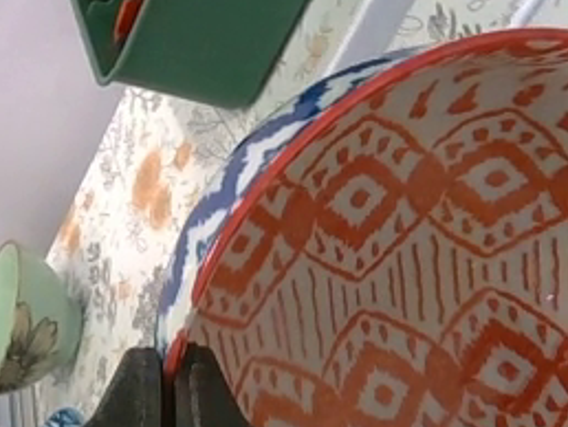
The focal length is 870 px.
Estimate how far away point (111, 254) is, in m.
0.635
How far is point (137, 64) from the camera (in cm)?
43.9
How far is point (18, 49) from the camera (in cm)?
70.2
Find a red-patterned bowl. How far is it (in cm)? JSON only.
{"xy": [456, 298], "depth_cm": 18.8}
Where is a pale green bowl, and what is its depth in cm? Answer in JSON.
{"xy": [27, 331], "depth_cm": 60.4}
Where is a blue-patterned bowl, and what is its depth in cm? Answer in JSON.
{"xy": [265, 139], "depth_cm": 14.4}
